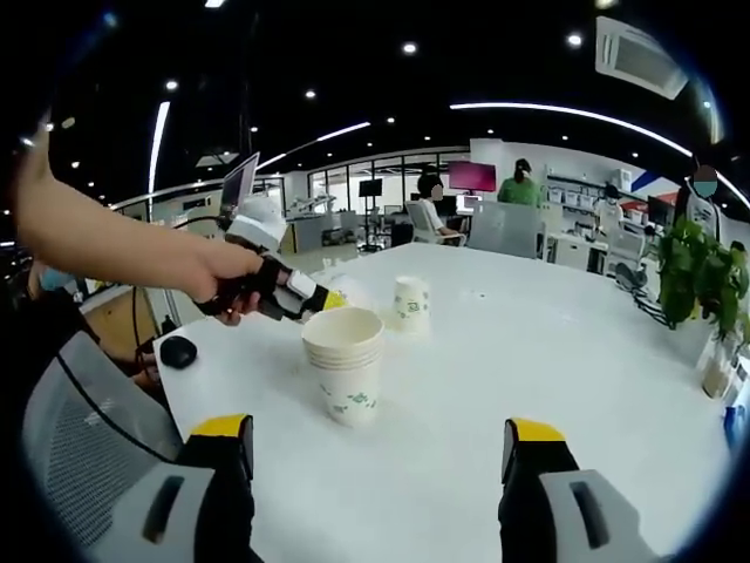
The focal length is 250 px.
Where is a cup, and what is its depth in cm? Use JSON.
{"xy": [413, 292], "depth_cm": 38.0}
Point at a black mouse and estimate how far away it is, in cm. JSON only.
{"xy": [178, 352], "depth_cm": 31.8}
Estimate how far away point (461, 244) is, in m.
2.179
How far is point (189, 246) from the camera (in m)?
0.173
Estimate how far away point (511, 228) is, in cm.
133.1
